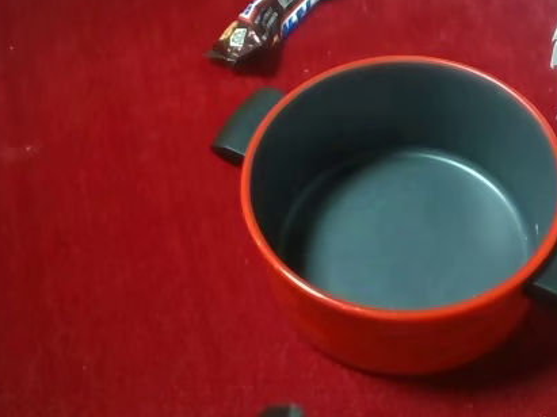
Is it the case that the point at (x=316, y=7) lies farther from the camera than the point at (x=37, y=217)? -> Yes
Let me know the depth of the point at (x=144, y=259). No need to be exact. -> 17in
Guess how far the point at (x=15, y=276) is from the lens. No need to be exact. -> 17in
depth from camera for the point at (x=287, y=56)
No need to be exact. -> 20in
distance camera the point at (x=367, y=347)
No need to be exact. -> 14in
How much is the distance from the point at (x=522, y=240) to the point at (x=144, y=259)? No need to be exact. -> 7in
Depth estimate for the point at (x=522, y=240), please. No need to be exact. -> 15in
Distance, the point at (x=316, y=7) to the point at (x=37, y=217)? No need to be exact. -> 8in
